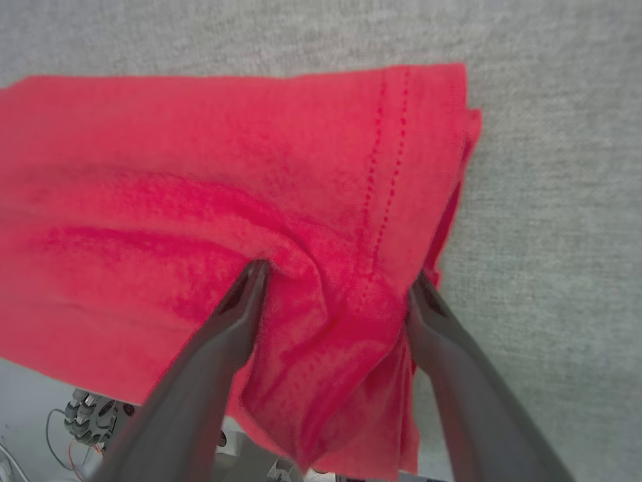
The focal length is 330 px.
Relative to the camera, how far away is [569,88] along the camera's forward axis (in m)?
0.069

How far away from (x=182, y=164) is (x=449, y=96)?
0.238 feet

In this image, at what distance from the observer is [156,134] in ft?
0.306

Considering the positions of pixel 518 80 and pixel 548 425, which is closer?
pixel 518 80

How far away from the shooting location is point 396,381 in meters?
0.100

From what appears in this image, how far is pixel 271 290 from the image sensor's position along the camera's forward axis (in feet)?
0.327

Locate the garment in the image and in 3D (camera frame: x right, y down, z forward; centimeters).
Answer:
(160, 201), at (-5.0, -1.2, 10.2)

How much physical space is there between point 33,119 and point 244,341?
0.108 metres

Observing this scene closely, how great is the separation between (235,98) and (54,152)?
0.067 metres

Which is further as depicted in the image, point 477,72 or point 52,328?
point 52,328

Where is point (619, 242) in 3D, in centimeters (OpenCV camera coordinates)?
(7.0, 0.0, 7.6)

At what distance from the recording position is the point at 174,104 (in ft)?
0.304

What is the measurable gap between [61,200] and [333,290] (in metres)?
0.099

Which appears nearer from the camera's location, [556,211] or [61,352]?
[556,211]

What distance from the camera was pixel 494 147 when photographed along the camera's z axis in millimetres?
78

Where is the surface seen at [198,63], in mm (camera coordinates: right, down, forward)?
(-35, -52, 94)

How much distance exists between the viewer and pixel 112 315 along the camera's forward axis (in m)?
0.130

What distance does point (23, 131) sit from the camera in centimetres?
11.0
